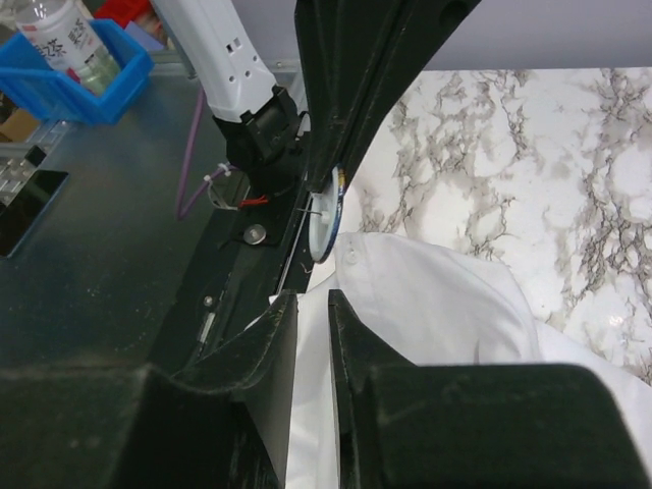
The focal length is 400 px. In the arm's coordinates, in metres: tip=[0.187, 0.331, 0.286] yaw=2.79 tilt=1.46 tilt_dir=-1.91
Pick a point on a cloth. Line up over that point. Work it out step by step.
Cloth: pixel (446, 308)
Going straight down, the gripper lands at: (368, 425)
Error right in the picture ≈ 0.074 m
Error up in the picture ≈ 0.068 m
Picture right, in the arm's axes = (cos(yaw), sin(yaw)) = (cos(2.79), sin(2.79)) = (-0.939, 0.344)
Picture up, in the arm's axes = (-sin(yaw), cos(yaw)) = (-0.344, -0.939)
Move = error right × picture right + error up × picture up = 0.074 × (-0.939, 0.344) + 0.068 × (-0.344, -0.939) = (-0.093, -0.038) m
Target = tip + move = (0.187, 0.331) + (-0.093, -0.038) = (0.094, 0.293) m
Length of the move = √((-0.093)² + (-0.038)²) = 0.100 m
Already lined up (within 0.02 m)? 0.100 ≥ 0.02, so no
